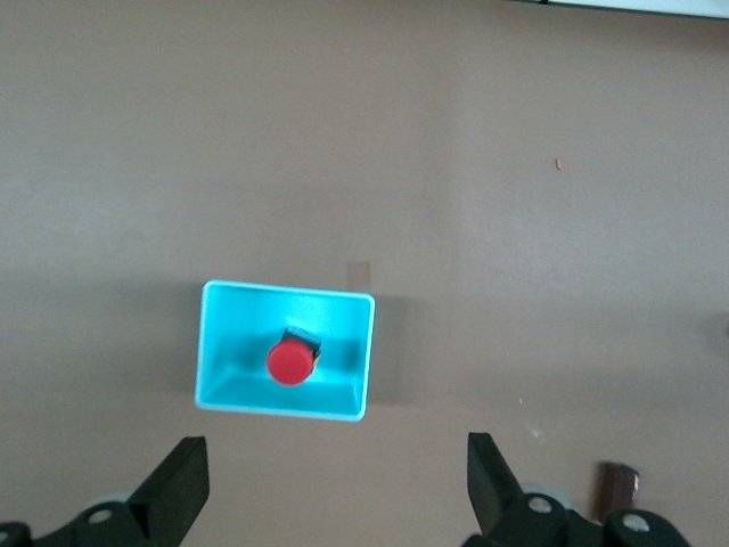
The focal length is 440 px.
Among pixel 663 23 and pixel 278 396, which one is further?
pixel 663 23

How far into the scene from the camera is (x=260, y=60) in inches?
16.61

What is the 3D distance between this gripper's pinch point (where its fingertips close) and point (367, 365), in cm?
21.1

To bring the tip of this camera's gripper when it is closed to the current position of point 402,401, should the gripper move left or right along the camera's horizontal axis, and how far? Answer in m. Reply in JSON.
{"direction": "right", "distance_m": 0.045}

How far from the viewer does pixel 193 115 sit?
423 mm

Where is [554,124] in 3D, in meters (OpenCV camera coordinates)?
(0.184, -0.152, 0.435)

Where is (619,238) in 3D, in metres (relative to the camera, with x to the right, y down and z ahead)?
(0.253, -0.040, 0.443)

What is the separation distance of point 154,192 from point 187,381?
188mm

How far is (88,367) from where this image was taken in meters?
0.431

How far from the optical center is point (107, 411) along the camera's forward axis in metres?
0.434

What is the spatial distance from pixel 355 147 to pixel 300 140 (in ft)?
0.179

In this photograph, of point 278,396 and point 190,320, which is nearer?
point 278,396

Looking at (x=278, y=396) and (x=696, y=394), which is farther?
(x=696, y=394)

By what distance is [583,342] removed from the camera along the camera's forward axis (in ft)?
1.466

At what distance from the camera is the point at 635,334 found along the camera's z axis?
448 millimetres

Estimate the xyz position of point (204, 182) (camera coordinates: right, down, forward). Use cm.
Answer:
(-15.8, -9.3, 42.6)

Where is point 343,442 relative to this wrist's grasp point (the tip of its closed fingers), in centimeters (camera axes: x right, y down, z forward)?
(-1.4, 10.3, 28.0)

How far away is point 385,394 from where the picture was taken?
44.3 centimetres

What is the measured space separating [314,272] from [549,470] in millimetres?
314

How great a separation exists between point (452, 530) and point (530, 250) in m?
0.298

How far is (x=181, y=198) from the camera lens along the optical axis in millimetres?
426

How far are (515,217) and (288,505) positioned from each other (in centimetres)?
36.9

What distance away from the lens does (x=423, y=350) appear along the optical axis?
0.442m

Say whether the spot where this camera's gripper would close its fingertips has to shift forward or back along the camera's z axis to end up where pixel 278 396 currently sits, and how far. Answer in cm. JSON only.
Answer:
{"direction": "forward", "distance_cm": 23.9}

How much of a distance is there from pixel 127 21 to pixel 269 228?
23.7 centimetres
